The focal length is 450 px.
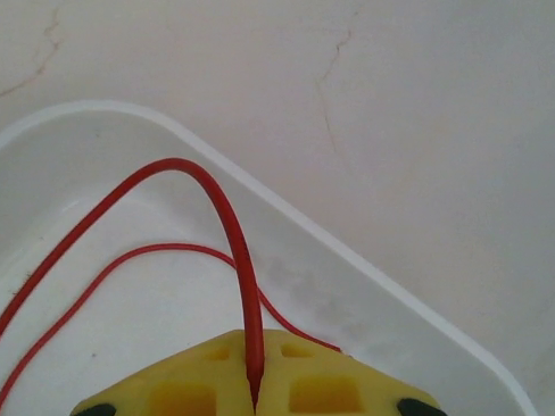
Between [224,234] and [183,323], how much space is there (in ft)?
0.15

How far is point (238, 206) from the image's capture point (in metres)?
0.19

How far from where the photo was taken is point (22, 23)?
0.806ft

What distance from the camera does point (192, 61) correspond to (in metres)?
0.27

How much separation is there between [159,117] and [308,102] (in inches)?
4.92

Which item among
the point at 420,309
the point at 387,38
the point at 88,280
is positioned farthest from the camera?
the point at 387,38

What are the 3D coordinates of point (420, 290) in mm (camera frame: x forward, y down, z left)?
(254, 45, -78)

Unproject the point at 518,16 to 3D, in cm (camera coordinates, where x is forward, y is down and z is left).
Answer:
(36.0, -15.3, -19.2)

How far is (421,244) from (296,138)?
0.313 feet

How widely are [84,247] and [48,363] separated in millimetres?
52

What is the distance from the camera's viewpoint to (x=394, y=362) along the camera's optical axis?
219 millimetres

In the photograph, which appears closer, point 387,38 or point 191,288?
point 191,288

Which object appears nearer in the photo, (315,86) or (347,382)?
(347,382)

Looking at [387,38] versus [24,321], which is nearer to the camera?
[24,321]

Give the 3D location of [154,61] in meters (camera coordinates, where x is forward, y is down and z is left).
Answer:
(0.260, -0.087, 0.074)

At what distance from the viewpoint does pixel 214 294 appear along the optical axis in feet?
0.72

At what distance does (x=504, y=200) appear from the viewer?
291 mm

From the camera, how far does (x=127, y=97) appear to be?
247mm

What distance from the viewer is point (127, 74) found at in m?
0.25

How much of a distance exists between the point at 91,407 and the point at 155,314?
0.15 m

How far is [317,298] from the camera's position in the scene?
21.9 centimetres

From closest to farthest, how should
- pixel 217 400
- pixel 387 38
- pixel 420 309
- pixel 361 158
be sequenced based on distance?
pixel 217 400, pixel 420 309, pixel 361 158, pixel 387 38

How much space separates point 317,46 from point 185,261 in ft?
0.56
